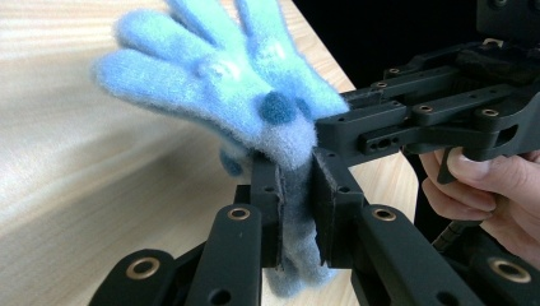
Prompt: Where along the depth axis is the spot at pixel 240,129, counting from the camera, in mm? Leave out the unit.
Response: 89

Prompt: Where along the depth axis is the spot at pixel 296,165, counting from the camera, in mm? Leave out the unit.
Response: 93

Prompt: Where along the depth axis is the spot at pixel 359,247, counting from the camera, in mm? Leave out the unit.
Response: 70

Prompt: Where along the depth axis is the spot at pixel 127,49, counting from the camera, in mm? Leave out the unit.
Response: 85

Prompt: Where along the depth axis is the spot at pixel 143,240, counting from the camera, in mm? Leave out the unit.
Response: 129

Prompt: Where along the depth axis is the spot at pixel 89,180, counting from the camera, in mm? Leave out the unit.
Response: 125

